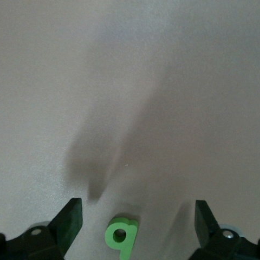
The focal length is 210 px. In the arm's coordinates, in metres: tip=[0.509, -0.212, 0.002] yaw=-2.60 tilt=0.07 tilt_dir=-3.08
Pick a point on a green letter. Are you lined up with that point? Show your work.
Green letter: pixel (120, 236)
Spot straight below the gripper: (138, 207)
Error right in the image ~ -0.016 m
Error up in the image ~ -0.023 m
Image right, in the arm's axes = (cos(yaw), sin(yaw)) = (cos(-2.60), sin(-2.60)) = (-0.857, -0.516)
Image up, in the arm's axes = (-sin(yaw), cos(yaw)) = (0.516, -0.857)
Move = error right * image right + error up * image up = -0.016 * (-0.857, -0.516) + (-0.023) * (0.516, -0.857) = (0.002, 0.028) m
New position = tip + move = (0.509, -0.212) + (0.002, 0.028) = (0.511, -0.184) m
Distance to move = sqrt(0.002**2 + 0.028**2) = 0.028 m
Lined up (within 0.02 m)? 0.028 >= 0.02, so no
